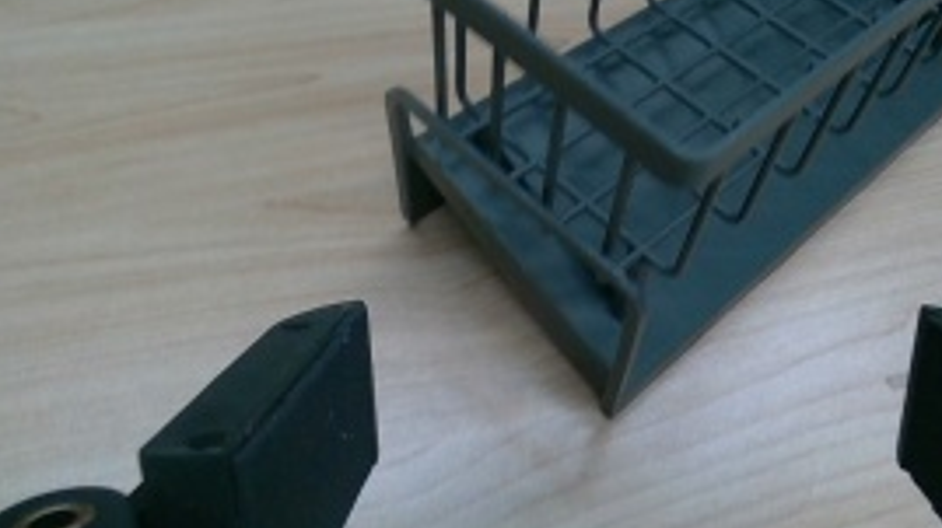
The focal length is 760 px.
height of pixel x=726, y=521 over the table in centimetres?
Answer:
0.0 centimeters
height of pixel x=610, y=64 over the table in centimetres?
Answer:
3.7 centimeters
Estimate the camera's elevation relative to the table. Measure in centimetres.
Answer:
20.1 centimeters
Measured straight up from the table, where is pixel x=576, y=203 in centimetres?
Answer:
3.7 centimeters
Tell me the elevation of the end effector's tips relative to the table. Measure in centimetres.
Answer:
10.3 centimeters
